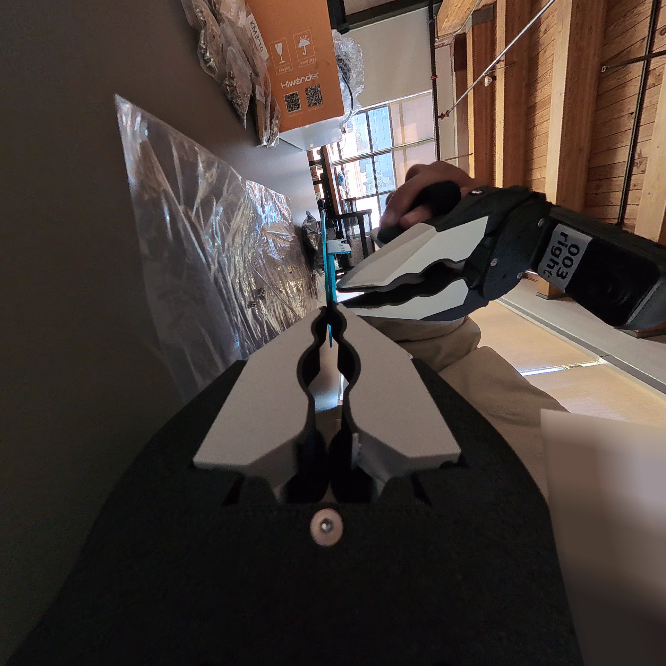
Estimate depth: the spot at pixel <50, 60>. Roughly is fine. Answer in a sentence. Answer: The spot at pixel <50, 60> appears at a camera distance of 3 inches.
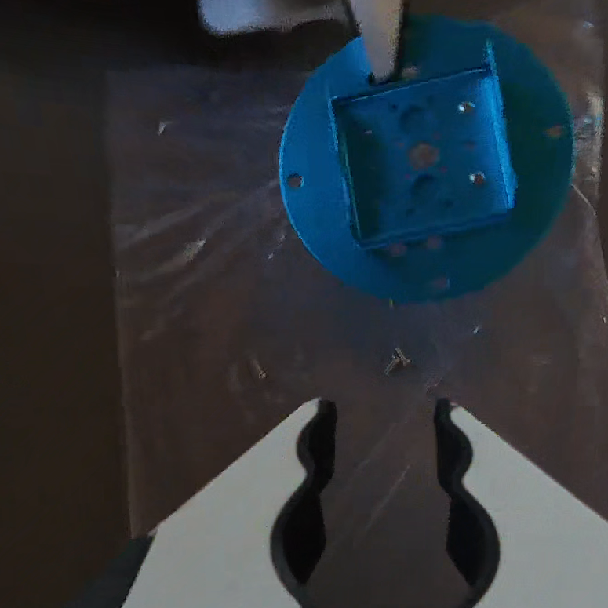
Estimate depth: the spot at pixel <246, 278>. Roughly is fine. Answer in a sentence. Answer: The spot at pixel <246, 278> appears at a camera distance of 10 inches.
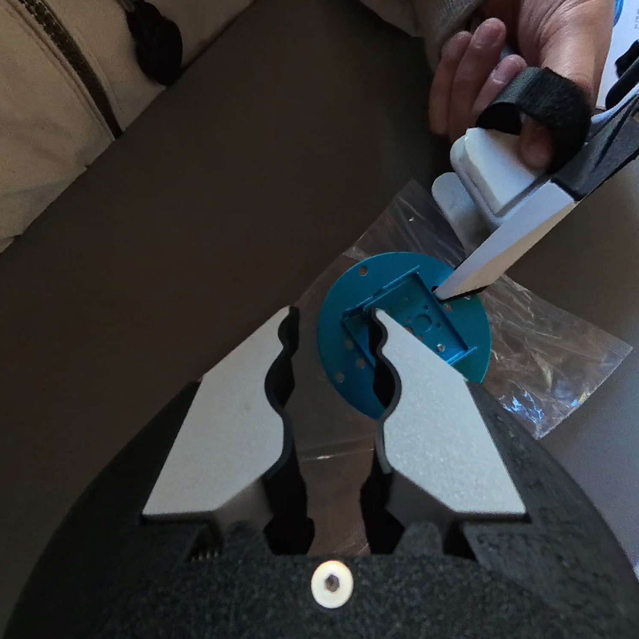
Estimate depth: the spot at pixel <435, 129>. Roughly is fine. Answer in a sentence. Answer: The spot at pixel <435, 129> appears at a camera distance of 8 inches.
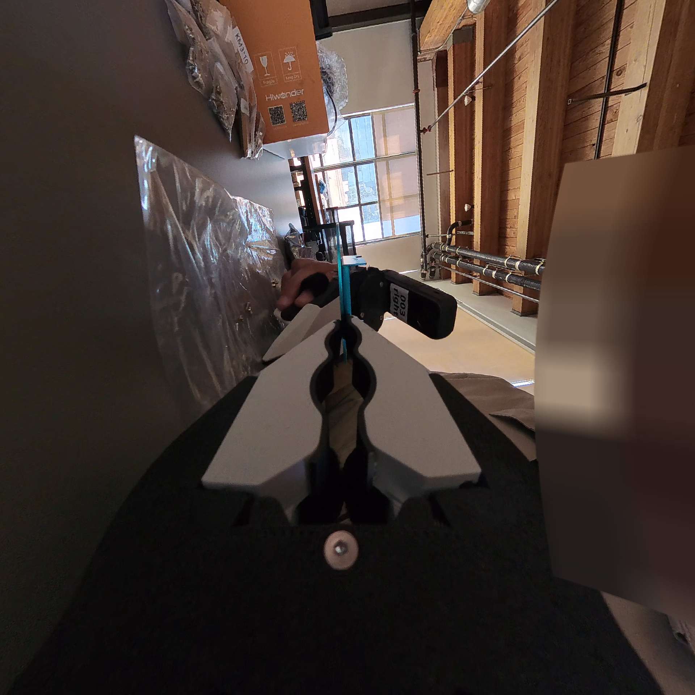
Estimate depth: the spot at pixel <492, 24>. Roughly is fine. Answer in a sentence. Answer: The spot at pixel <492, 24> appears at a camera distance of 145 inches.
